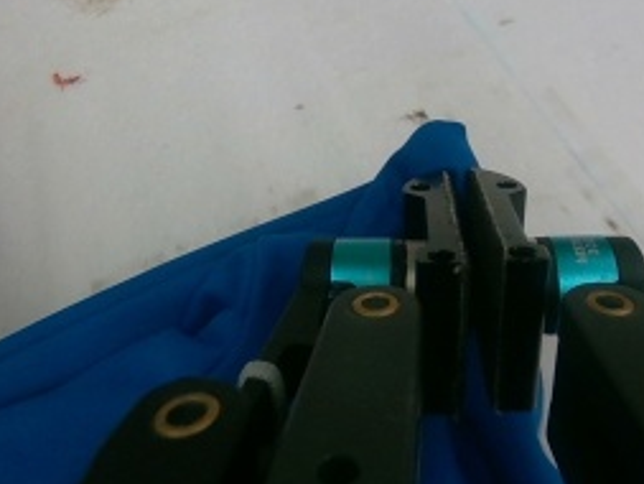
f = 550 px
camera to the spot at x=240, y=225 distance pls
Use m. Approximately 0.185 m.
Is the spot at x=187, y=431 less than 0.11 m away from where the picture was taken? Yes.
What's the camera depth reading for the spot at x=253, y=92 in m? Approximately 0.210 m.
